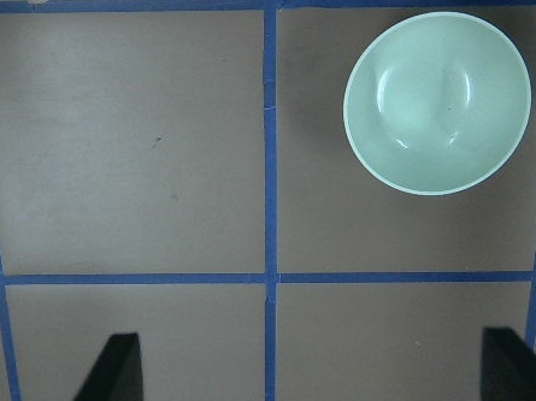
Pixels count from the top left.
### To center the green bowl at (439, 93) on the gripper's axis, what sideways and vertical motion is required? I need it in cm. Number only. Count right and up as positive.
+12.7, +6.3

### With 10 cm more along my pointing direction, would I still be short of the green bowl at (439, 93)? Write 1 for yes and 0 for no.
1

